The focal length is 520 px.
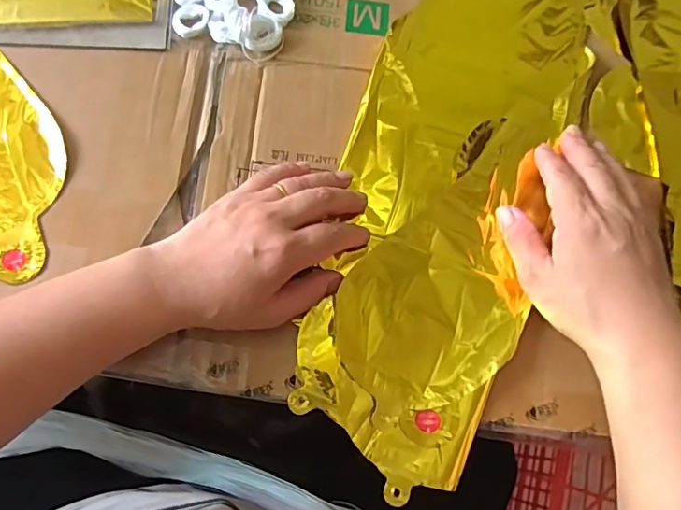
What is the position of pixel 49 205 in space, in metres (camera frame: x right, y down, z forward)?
(-0.203, -0.035, 0.339)

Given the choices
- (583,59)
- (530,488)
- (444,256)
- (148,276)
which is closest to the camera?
(148,276)

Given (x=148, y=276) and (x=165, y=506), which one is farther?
(x=165, y=506)

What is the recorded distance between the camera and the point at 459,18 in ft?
1.419

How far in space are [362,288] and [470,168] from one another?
12.2cm

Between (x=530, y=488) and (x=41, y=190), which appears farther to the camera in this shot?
(x=530, y=488)

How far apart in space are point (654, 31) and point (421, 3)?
18.1 centimetres

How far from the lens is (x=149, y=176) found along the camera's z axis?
0.355 metres

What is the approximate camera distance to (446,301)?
36.0 cm

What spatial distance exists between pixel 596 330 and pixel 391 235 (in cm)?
13.1

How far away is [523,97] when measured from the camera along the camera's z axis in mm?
412

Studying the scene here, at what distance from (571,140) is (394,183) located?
12.5 centimetres

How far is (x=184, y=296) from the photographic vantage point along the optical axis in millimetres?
286

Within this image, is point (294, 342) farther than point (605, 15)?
No

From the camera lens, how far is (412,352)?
1.135 ft

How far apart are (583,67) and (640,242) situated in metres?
0.166

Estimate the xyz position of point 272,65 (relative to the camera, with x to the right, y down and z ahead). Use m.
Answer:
(-0.054, -0.144, 0.395)

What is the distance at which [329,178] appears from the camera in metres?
0.356

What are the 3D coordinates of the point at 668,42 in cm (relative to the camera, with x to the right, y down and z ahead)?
(24.8, -16.4, 44.3)

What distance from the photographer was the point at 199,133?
37.3 cm

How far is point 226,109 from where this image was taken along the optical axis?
38.1cm

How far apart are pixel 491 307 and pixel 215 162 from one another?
214 mm

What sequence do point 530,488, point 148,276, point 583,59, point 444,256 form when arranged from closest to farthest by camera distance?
1. point 148,276
2. point 444,256
3. point 583,59
4. point 530,488
